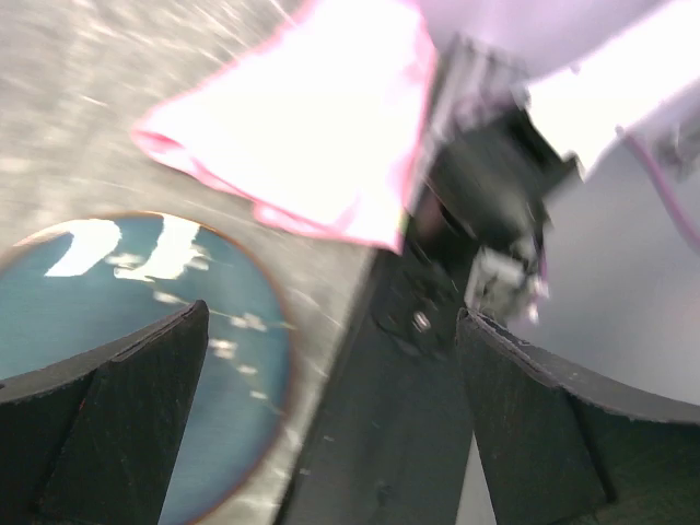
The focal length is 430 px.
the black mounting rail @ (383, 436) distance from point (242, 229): 199mm
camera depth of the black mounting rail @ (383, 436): 314mm
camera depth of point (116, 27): 415mm
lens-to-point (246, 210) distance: 366mm
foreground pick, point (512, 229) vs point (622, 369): point (512, 229)
